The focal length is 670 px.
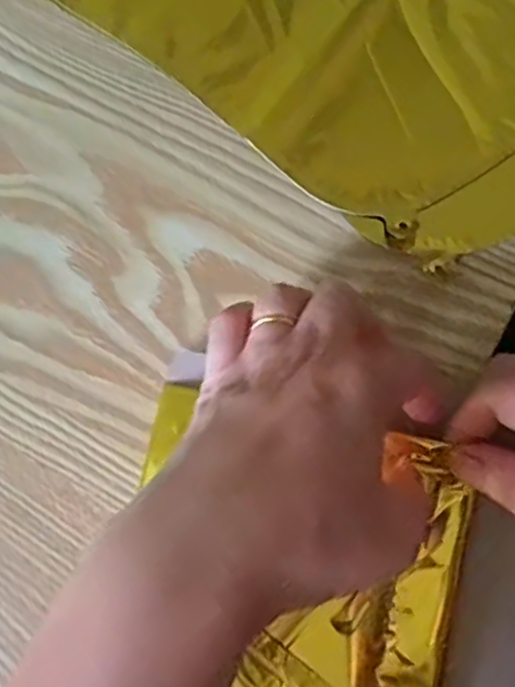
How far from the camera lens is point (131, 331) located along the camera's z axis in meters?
0.320

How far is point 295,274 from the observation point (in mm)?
316

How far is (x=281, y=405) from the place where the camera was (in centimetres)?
22.0

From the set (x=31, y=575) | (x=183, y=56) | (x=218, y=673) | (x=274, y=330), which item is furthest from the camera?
(x=183, y=56)

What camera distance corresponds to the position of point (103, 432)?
0.311 m

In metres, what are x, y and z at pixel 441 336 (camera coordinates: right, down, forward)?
(0.085, -0.004, 0.303)

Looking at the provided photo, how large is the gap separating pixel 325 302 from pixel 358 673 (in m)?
0.145

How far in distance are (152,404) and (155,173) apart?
11.5cm

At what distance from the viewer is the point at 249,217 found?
32.4 centimetres

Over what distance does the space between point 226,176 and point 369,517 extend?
7.44 inches

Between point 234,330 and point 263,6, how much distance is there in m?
0.195

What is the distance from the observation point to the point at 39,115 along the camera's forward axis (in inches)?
13.71

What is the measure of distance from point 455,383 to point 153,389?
0.137 m

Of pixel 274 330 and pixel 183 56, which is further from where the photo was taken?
pixel 183 56

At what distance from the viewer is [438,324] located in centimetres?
30.5

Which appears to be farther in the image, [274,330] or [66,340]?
[66,340]

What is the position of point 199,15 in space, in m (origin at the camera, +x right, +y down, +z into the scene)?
(-0.031, -0.178, 0.346)

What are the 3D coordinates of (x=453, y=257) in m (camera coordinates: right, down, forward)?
(0.093, -0.041, 0.309)

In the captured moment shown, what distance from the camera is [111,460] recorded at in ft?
1.009

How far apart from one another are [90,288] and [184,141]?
0.088 m

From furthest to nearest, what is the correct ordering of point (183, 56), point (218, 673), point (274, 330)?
point (183, 56) > point (274, 330) > point (218, 673)

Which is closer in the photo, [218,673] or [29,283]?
[218,673]

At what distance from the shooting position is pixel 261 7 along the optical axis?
345mm
